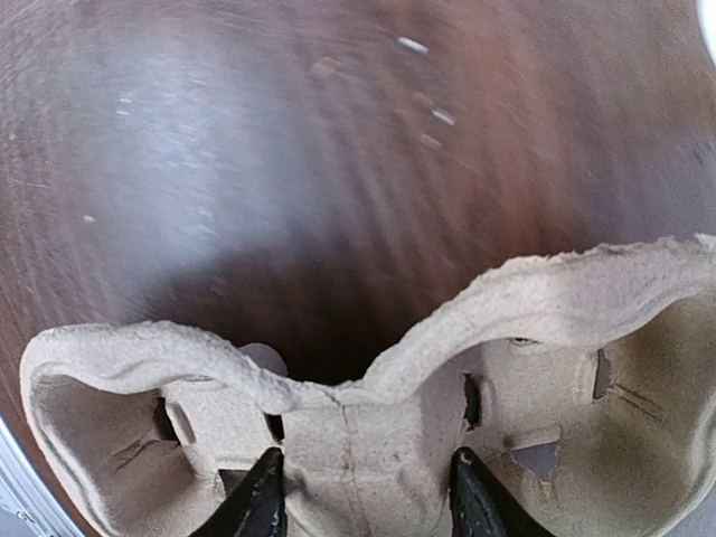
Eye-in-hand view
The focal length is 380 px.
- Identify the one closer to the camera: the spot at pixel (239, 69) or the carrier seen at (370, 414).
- The carrier seen at (370, 414), by the look of it.
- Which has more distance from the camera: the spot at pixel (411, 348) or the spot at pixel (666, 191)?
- The spot at pixel (666, 191) is further away.
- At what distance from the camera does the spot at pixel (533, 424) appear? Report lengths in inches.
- Approximately 4.1 in.
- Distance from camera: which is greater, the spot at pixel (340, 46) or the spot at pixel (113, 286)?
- It's the spot at pixel (113, 286).
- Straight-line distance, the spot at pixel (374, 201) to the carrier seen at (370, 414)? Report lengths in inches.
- Estimated: 2.2 in.
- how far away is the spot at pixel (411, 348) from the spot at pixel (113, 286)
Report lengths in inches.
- 4.4 in or so.
